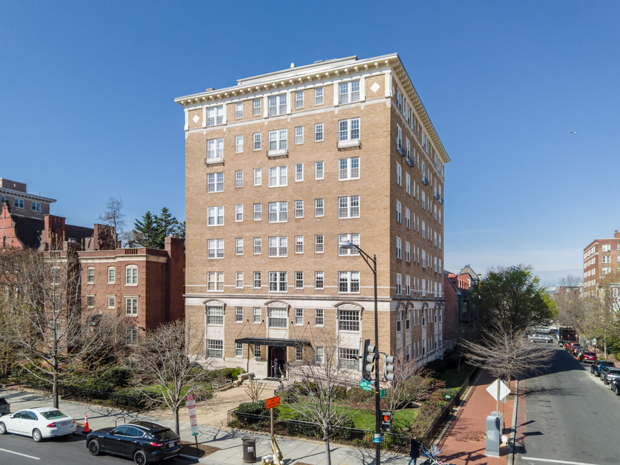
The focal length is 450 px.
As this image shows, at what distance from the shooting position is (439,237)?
6221cm

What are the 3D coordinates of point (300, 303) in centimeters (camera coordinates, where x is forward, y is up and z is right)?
(3835, -613, -80)

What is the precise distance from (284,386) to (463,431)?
14.0m

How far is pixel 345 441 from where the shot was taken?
22.7 m

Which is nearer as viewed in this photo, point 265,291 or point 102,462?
point 102,462

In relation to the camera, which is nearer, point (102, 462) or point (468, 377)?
point (102, 462)

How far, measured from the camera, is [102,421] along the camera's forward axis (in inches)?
1053

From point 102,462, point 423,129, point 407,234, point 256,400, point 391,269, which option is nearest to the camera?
point 102,462

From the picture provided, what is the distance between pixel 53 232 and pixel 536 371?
56957mm

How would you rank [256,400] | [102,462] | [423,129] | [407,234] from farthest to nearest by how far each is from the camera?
[423,129] → [407,234] → [256,400] → [102,462]

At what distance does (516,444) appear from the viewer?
77.6ft

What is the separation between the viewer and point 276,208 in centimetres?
4034

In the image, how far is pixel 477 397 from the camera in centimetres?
3509

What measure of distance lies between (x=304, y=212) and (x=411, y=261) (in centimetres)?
1254

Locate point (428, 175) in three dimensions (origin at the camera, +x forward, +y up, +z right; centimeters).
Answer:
(5455, 701, 1453)

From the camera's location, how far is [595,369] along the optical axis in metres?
48.2

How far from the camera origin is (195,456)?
21151 millimetres

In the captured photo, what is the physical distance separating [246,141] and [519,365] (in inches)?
1214

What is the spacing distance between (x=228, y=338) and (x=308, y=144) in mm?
19056

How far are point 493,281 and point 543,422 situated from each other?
31072 millimetres

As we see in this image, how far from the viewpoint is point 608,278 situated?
192 feet

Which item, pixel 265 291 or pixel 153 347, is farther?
pixel 265 291

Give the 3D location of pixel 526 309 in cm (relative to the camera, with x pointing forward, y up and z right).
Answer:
(5353, -921, 2610)
